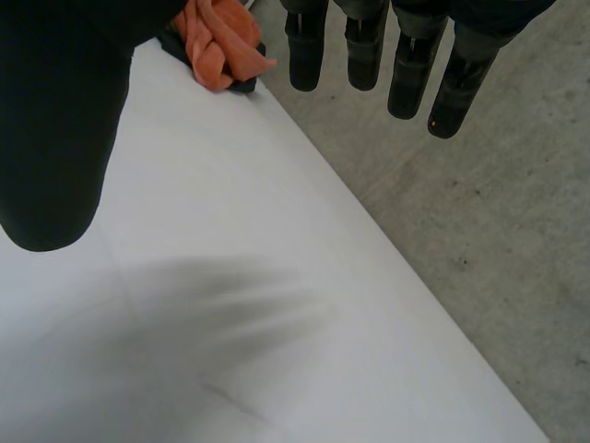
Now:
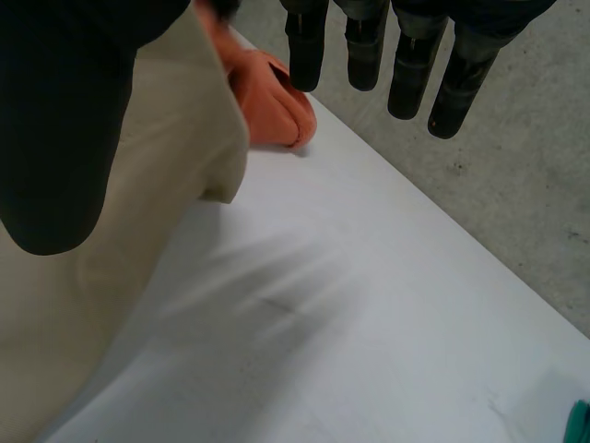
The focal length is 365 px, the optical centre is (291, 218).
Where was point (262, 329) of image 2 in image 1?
[206, 432]
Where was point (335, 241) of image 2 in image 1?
[320, 323]
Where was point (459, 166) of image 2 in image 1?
[464, 261]
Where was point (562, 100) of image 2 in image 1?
[581, 215]
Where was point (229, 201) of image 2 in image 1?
moved
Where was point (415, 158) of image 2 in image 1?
[419, 243]
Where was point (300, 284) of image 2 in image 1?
[270, 374]
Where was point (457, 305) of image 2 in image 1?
[448, 427]
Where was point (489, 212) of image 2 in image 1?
[490, 317]
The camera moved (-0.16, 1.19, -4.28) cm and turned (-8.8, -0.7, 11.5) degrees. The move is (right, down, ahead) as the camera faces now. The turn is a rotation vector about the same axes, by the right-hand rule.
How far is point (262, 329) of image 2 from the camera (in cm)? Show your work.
Match in image 1: (206, 432)
Lens distortion: small
With the camera's turn undone = (206, 432) rotated by (8.8, 0.7, -11.5) degrees = (252, 373)
Disparity in y = 373 - 329 = 44 px
Pixels from centre = 373 - 218 = 155 px
Depth = (focal length · move down - pixels from centre · move ahead) / disparity = (365 · 1.19 - 155 · (-4.28)) / 44 = (434.35 - (-663.4)) / 44 = 1097.75 / 44 = 24.9 cm
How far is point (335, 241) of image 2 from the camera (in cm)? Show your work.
Match in image 1: (320, 323)
Lens distortion: small
With the camera's turn undone = (320, 323) rotated by (8.8, 0.7, -11.5) degrees = (338, 257)
Disparity in y = 257 - 241 = 16 px
Pixels from centre = 257 - 218 = 39 px
Depth = (focal length · move down - pixels from centre · move ahead) / disparity = (365 · 1.19 - 39 · (-4.28)) / 16 = (434.35 - (-166.92)) / 16 = 601.27 / 16 = 37.6 cm
